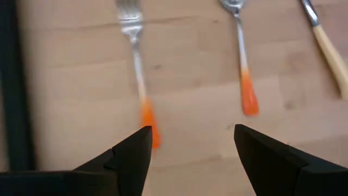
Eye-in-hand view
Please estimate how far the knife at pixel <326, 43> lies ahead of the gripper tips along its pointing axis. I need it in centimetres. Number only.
17.6

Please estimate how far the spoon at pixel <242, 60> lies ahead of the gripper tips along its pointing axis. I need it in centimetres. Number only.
14.5

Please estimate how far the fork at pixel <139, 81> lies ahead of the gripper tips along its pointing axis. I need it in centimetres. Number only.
11.9

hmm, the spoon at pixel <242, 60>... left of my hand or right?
right

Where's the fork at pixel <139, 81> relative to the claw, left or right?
left

